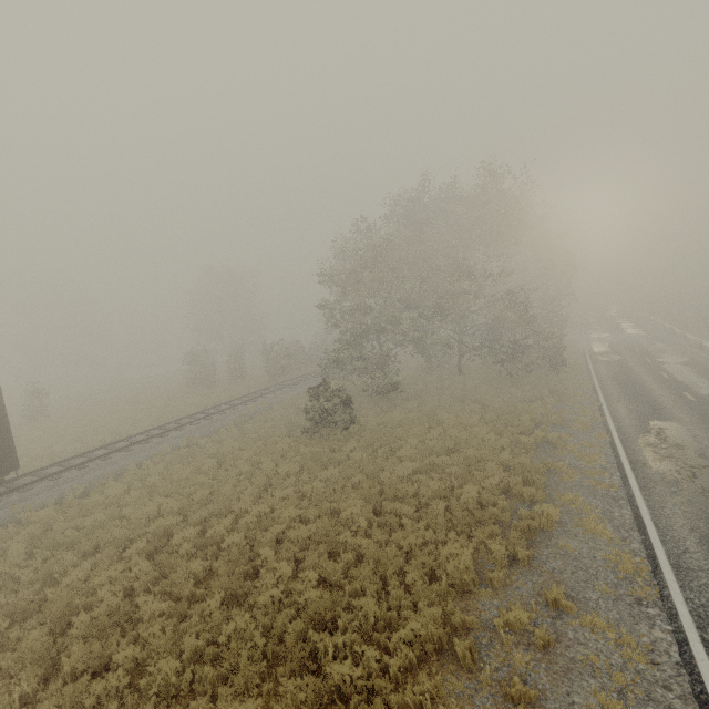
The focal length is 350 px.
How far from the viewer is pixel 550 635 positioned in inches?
262

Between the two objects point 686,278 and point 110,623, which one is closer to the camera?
point 110,623

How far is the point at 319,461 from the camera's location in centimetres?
1488

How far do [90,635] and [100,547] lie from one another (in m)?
4.63

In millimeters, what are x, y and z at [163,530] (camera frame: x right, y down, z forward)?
(-5980, 5495, 11094)

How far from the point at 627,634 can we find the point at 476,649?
2.76 m

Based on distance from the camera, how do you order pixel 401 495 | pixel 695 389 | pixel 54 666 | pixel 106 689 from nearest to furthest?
pixel 106 689 → pixel 54 666 → pixel 401 495 → pixel 695 389

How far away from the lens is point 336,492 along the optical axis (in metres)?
12.5

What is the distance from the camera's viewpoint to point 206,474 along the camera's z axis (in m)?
15.8

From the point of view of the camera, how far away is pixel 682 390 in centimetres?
1870

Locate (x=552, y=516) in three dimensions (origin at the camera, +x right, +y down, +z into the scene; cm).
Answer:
(528, 433, 947)

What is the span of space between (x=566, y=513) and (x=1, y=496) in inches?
818

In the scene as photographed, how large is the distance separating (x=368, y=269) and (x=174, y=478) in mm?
14988

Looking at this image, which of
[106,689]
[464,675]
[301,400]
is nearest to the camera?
[464,675]

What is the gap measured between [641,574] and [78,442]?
89.6ft

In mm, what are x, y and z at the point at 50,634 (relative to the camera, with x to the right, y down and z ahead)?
(-6852, 6303, 7988)

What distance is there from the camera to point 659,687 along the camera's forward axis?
5594mm

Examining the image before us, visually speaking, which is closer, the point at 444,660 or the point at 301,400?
the point at 444,660

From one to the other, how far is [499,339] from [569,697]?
23.4 m

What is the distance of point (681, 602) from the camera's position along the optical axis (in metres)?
6.84

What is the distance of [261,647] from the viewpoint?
7102 millimetres

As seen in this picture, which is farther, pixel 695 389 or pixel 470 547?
pixel 695 389
